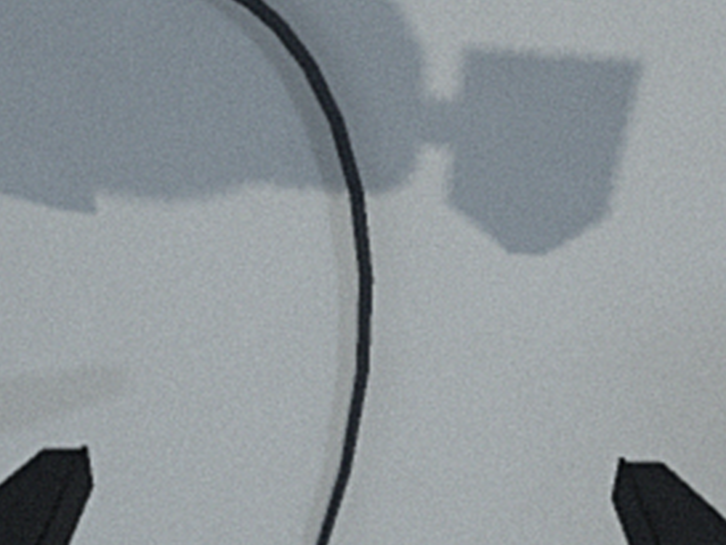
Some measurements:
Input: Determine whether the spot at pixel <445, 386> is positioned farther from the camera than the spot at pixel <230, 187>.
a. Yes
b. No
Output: a.
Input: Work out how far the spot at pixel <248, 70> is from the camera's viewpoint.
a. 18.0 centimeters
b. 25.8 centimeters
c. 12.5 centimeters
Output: a.
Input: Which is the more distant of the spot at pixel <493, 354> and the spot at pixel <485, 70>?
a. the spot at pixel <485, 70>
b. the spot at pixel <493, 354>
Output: b.
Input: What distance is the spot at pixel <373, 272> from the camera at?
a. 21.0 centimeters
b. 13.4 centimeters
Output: a.
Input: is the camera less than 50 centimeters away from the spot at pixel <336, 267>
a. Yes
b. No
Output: a.
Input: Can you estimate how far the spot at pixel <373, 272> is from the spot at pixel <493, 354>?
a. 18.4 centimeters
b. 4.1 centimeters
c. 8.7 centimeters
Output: b.
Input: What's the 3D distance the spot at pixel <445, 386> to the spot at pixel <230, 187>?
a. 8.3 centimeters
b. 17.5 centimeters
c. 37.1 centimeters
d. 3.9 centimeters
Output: a.
